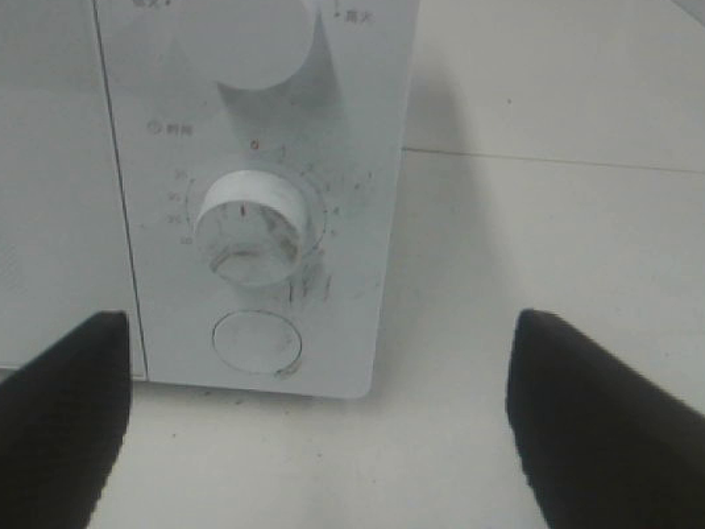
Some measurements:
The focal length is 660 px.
**Which vertical rule-of-thirds line is the microwave at column 154, row 86 nearer to: right or left?**
left

**Which side of the frame should the arm head for if it wants to touch the microwave at column 154, row 86: right or left?**
left

